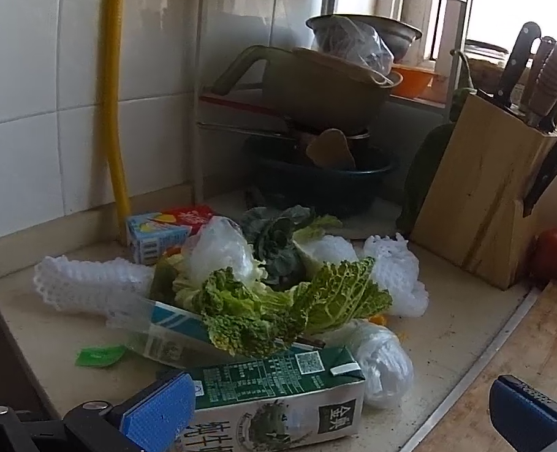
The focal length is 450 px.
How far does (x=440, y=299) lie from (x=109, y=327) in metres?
0.341

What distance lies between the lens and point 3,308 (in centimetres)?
41.1

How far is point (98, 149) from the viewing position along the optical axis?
53.2 cm

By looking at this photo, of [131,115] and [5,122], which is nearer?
[5,122]

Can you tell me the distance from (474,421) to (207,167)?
0.489m

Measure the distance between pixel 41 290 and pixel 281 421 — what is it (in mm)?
284

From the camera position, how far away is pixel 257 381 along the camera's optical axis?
0.274 meters

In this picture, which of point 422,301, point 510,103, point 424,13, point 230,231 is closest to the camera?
point 230,231

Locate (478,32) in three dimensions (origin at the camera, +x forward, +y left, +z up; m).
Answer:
(0.682, -0.327, 0.342)

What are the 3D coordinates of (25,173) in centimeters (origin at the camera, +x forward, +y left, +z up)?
(47.0, 29.4, 6.7)

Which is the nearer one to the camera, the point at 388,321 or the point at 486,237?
the point at 388,321

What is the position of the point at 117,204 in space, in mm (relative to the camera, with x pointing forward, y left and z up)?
(535, 196, 28)

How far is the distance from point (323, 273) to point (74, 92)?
1.254ft

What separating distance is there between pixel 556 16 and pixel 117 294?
730 millimetres

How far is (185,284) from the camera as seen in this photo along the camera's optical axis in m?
0.384

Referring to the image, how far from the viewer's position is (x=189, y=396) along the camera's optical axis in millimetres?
120

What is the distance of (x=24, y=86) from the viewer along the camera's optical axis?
435mm

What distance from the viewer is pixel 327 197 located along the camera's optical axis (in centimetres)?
59.7

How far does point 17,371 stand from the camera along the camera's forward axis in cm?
51.9

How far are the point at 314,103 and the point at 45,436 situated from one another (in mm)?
533

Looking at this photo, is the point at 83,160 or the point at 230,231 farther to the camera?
the point at 83,160

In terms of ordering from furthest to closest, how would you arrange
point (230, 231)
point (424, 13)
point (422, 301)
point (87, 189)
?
point (424, 13), point (87, 189), point (422, 301), point (230, 231)

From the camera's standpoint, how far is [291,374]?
28.1 centimetres
